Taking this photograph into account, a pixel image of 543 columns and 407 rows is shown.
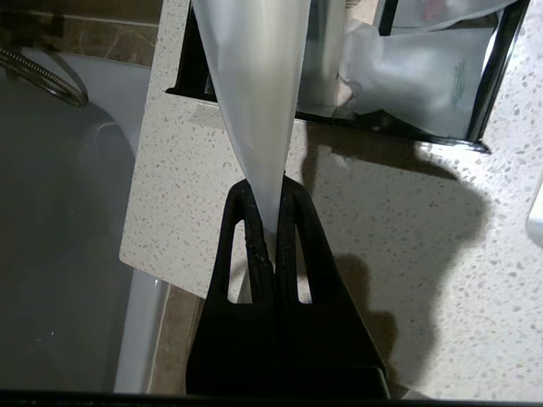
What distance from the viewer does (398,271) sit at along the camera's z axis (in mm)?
279

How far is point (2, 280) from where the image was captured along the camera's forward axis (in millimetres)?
1057

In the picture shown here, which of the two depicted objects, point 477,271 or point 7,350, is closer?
point 477,271

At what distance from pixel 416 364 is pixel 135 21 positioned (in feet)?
2.152

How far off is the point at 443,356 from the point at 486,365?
26 millimetres

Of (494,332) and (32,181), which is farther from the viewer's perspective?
(32,181)

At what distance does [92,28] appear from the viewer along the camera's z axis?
655 mm

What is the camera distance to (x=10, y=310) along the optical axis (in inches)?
43.80

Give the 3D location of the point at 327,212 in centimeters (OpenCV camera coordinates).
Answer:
(4.3, 0.7, 29.2)

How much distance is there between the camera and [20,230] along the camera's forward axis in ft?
3.315

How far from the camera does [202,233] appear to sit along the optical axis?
0.332m

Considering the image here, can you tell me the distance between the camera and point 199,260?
33.6 cm

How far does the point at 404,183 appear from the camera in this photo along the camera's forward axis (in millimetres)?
273

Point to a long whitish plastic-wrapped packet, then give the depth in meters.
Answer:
(255, 85), 0.105 meters

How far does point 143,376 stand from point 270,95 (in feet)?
2.370

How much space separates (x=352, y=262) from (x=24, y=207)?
40.97 inches

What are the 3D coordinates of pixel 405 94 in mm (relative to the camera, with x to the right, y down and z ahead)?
(80, -66, 232)
